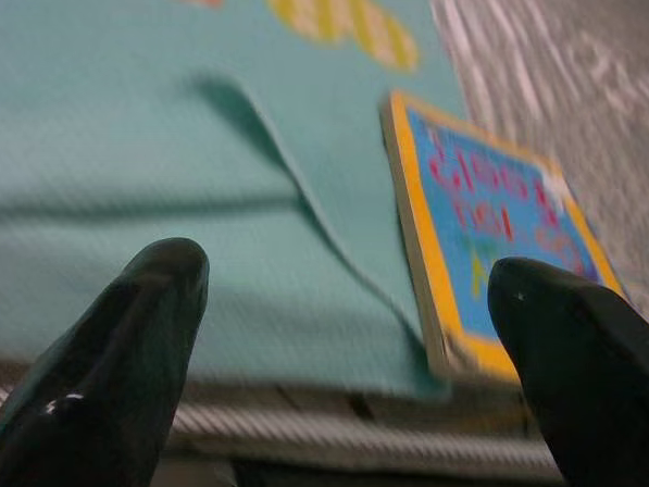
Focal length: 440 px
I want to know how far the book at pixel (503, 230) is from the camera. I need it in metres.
The book at pixel (503, 230) has a depth from the camera of 0.248 m.
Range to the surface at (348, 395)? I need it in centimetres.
The depth of the surface at (348, 395) is 18.8 cm.
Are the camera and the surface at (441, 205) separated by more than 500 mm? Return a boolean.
False
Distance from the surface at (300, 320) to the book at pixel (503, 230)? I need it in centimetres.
The real-world distance between the book at pixel (503, 230) and the surface at (300, 320) is approximately 14.0 cm.
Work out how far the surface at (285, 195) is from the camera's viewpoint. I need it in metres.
The surface at (285, 195) sits 0.191 m from the camera.
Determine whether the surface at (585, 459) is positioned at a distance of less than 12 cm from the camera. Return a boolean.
True
